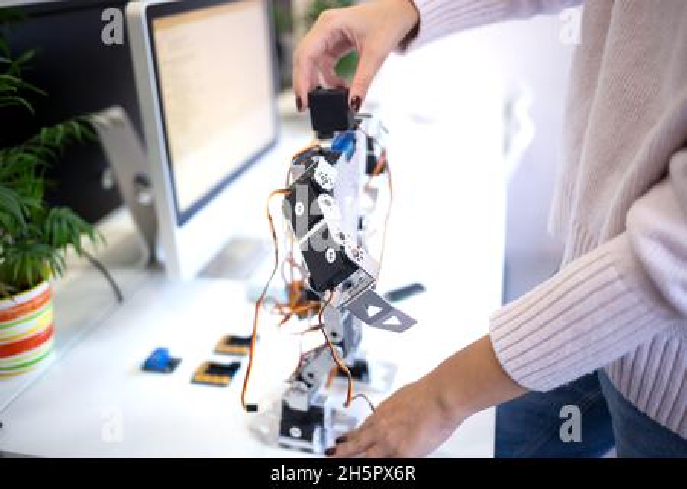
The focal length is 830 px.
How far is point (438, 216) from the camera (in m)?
1.32
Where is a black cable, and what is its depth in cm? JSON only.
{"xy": [106, 274], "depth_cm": 116.5}
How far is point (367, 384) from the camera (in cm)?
95.2
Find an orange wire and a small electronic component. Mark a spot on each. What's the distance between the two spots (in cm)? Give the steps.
Orange wire: at (261, 300), depth: about 90.0 cm
Small electronic component: at (330, 112), depth: about 85.9 cm
Offset across the image: about 21.0 cm
Depth offset = 90.0 - 85.9 = 4.1 cm
Total distance = sqrt(offset across the image^2 + depth offset^2) = sqrt(21.0^2 + 4.1^2) = 21.4 cm
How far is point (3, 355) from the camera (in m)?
0.95
